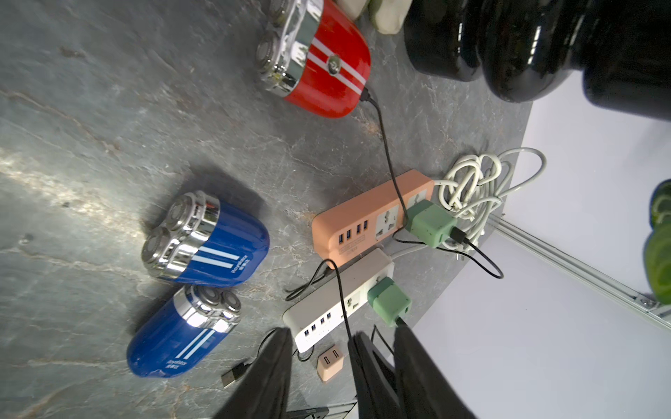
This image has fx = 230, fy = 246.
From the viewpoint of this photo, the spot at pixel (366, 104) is 21 centimeters away.
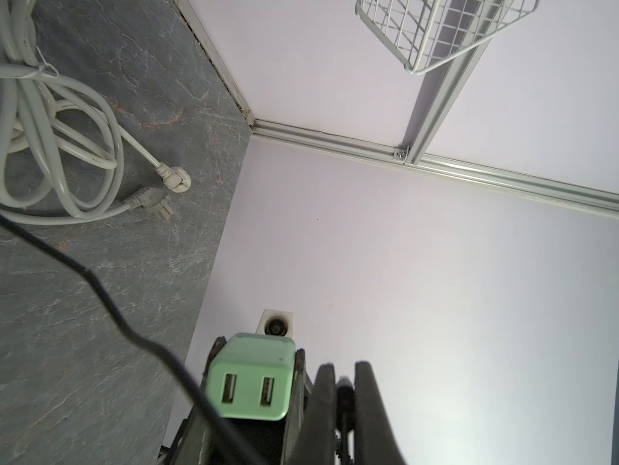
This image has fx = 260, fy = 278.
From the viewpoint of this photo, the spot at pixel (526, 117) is 40 centimeters away.
